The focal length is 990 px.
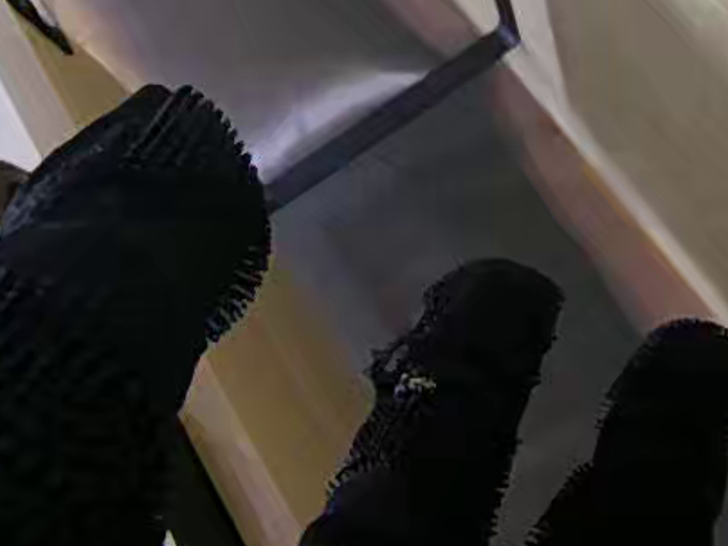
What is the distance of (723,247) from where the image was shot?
1.205 feet

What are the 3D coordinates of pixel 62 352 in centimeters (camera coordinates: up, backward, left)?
(-0.5, -6.9, 1.9)

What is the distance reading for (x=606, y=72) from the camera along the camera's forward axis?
0.358 m

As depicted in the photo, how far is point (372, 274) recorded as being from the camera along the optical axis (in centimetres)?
51.1

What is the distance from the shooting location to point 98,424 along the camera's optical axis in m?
0.069

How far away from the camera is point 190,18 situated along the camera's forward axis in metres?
0.580

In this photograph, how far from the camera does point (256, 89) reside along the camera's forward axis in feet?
1.816

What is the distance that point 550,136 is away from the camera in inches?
19.98

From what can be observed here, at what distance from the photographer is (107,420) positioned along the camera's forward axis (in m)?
0.070

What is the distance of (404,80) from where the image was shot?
0.538 meters

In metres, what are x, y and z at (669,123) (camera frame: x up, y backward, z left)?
(0.051, -0.324, -0.104)

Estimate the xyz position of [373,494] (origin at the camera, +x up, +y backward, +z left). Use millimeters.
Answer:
(-26, -120, -2)
